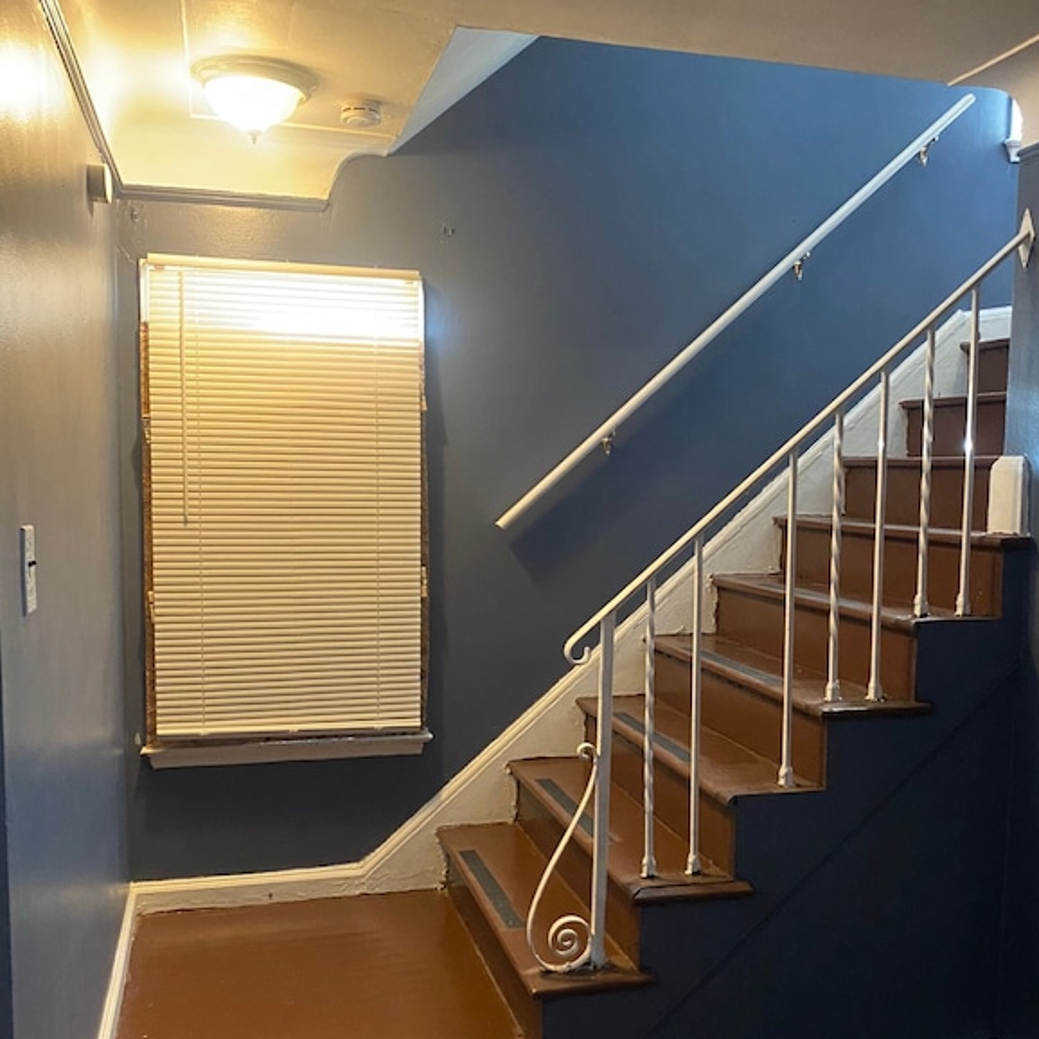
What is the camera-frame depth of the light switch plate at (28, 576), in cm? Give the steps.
Opposite edges: (27, 524), (29, 615)
Actual span across the view ≈ 13.1 cm
Span in the image = sqrt((29 - 27)^2 + (615 - 524)^2) = 91 px
Focal length ≈ 1120 px
Depth = focal length * actual span / span in the image = 1120 * 13.1 / 91 = 161.2 cm
